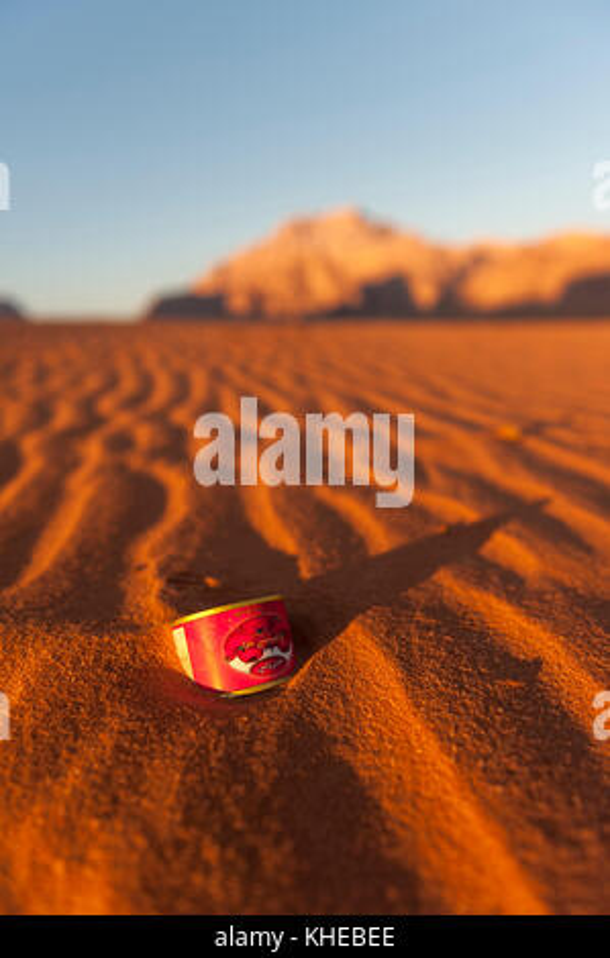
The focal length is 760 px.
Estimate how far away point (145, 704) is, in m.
0.490
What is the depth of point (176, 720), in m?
0.476
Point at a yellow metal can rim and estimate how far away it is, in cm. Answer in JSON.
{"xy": [225, 608], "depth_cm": 49.5}
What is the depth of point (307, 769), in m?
0.440
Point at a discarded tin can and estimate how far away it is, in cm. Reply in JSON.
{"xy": [237, 645], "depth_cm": 49.5}
